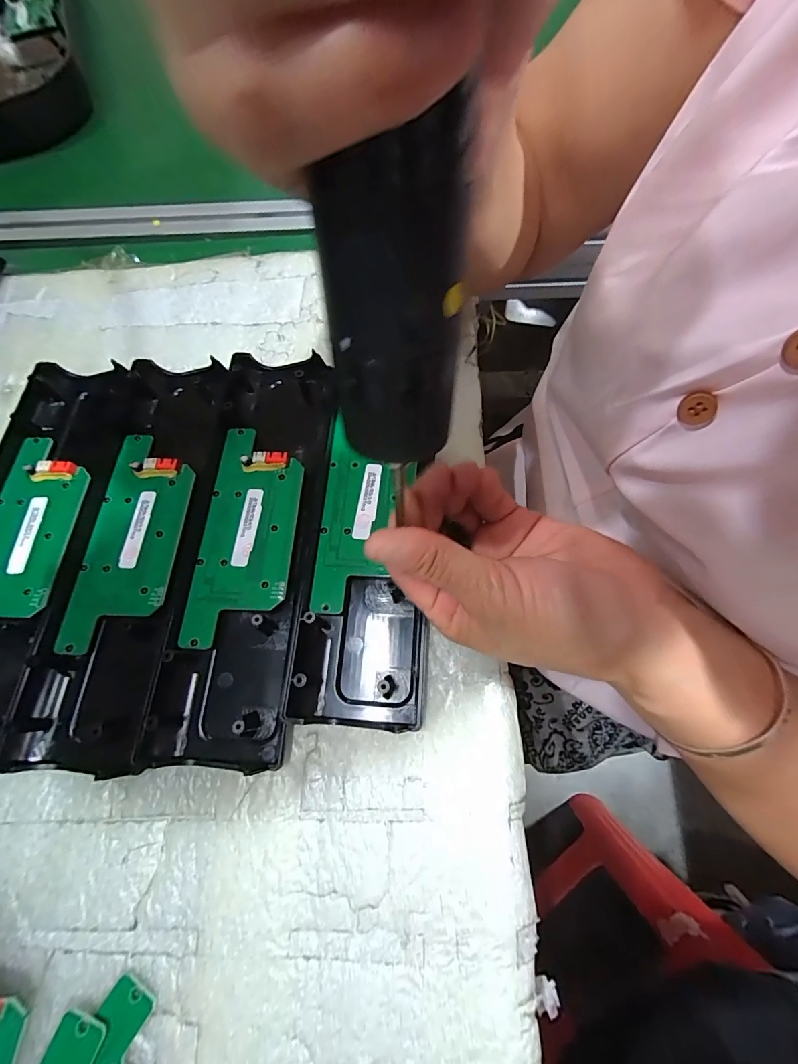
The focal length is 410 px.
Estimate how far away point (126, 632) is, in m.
0.23
